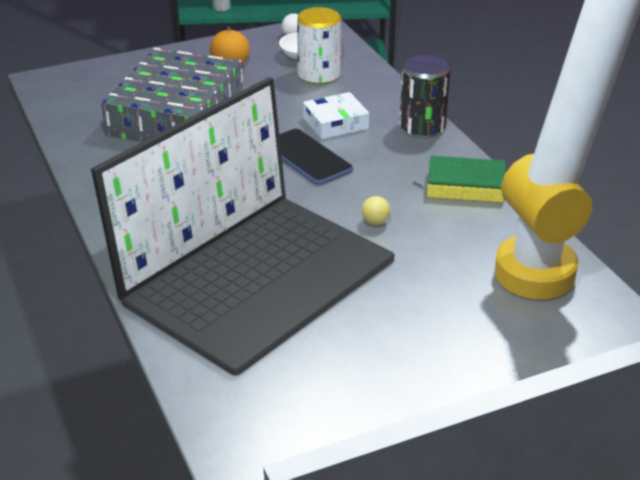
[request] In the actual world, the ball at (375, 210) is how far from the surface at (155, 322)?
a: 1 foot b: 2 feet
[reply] a
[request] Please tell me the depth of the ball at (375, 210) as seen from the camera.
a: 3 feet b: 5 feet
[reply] b
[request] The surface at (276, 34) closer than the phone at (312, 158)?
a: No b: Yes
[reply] a
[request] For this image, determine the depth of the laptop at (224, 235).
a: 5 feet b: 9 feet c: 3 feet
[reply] a
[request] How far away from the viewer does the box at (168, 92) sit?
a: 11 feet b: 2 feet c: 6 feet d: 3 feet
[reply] c
